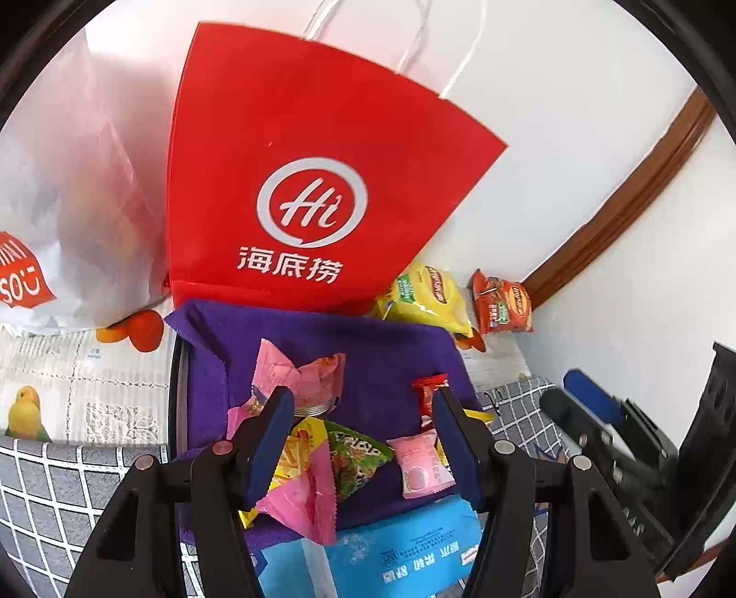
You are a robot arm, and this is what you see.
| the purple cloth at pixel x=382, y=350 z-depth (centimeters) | 34 |
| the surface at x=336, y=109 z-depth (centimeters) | 14 |
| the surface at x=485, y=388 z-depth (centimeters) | 40 |
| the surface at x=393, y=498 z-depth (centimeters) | 22 |
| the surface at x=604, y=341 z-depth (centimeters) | 44 |
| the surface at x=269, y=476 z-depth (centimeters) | 8 |
